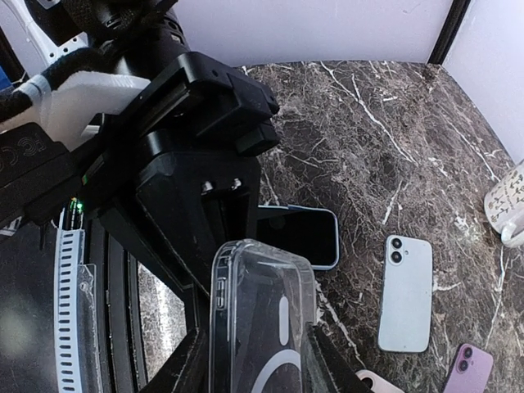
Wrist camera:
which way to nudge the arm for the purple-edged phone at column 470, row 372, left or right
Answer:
right
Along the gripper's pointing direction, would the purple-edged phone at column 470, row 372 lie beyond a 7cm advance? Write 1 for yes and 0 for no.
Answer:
0
